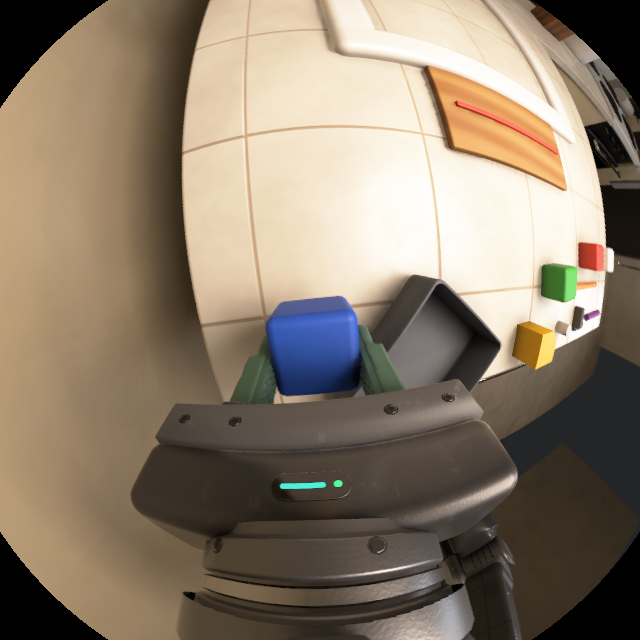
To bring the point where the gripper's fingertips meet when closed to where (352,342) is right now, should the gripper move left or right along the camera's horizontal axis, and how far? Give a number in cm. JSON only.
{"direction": "right", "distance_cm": 2.0}

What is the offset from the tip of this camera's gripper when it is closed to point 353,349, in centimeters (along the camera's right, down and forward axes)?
(2.1, 0.0, -4.1)

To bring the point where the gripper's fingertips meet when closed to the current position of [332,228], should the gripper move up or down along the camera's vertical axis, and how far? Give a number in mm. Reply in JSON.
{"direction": "up", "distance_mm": 97}

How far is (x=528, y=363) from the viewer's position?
8.69 inches

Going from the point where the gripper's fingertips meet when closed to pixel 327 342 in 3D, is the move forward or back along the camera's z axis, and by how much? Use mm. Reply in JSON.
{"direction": "back", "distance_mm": 43}

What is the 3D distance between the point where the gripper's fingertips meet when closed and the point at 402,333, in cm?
6.9

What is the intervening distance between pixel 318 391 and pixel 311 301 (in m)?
0.06

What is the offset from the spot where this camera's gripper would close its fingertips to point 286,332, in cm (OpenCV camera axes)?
(-1.4, -0.9, -4.5)

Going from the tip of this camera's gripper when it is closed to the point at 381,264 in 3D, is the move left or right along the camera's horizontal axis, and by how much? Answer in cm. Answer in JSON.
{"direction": "right", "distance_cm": 6.1}

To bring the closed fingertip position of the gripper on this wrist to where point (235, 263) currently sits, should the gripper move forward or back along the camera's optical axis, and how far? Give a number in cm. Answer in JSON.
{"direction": "forward", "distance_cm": 3.3}

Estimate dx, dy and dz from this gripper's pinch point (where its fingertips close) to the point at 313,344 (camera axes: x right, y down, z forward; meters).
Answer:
(0.000, -0.003, -0.043)

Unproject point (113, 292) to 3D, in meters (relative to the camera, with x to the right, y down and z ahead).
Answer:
(-0.395, -0.053, 0.316)

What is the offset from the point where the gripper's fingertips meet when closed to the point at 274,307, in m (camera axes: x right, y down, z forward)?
(-0.039, -0.027, 0.047)

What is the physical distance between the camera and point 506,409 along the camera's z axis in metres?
1.53

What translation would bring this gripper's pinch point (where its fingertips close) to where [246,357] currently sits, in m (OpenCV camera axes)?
(-0.071, 0.022, 0.059)

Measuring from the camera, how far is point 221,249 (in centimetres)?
19.2

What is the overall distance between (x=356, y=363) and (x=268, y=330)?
0.167 feet

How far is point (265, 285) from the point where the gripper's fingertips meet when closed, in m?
0.08

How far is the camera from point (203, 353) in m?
0.71

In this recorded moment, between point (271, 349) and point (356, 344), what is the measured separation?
0.05 meters
